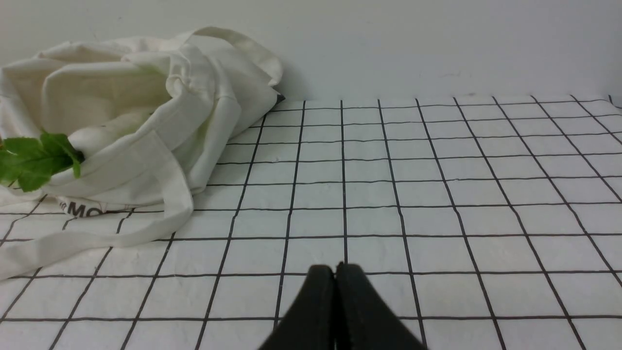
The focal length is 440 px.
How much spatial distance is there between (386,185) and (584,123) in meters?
0.282

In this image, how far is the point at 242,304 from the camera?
12.48 inches

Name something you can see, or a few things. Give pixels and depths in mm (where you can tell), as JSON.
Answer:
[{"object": "radish leaves", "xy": [33, 157], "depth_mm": 376}, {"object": "bag", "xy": [149, 123]}]

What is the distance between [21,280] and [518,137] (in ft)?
1.638

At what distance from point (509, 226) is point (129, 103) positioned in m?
0.374

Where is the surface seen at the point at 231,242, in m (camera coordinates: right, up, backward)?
(-0.065, -0.052, -0.365)

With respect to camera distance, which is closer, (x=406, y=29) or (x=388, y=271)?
(x=388, y=271)

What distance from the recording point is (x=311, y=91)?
588mm

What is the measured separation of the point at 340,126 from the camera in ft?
1.714

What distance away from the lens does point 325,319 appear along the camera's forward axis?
8.1 centimetres

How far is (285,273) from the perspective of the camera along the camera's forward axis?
33.9cm

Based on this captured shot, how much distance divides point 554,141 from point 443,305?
286 millimetres

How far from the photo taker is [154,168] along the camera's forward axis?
0.381 metres

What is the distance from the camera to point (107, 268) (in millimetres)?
344

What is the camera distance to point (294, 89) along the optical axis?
586 mm

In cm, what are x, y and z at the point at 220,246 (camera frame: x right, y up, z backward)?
(-7.3, -5.5, -36.1)

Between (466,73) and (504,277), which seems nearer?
(504,277)
